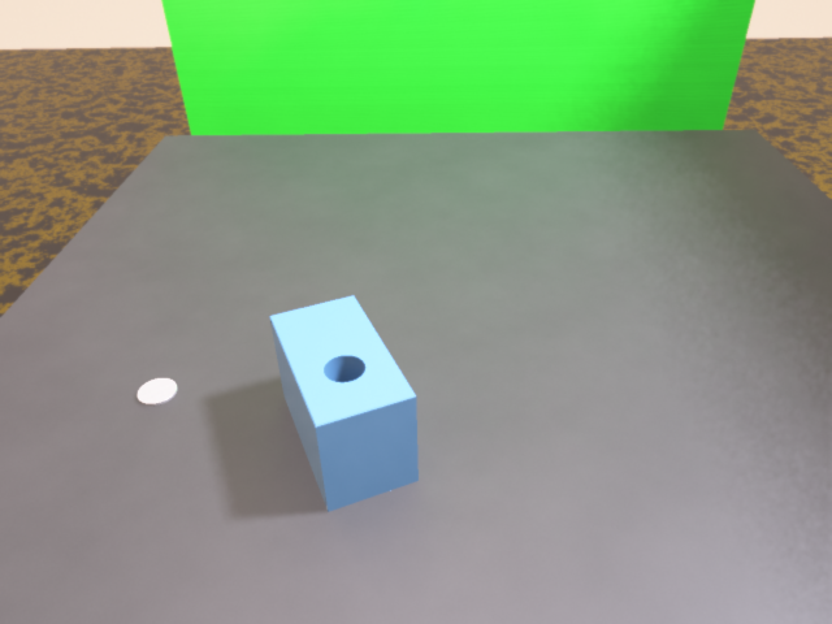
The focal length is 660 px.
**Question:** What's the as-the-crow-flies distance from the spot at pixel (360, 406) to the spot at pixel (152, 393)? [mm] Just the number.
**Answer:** 144

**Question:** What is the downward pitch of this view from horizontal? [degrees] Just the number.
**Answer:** 36

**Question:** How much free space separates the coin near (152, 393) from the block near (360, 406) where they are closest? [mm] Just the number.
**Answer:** 58

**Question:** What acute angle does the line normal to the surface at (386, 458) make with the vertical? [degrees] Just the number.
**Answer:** 90

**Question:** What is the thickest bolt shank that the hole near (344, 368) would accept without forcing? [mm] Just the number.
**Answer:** 18

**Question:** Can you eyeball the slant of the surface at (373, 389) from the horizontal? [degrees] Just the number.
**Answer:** 0

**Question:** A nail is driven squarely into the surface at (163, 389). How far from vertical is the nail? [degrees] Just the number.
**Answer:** 0

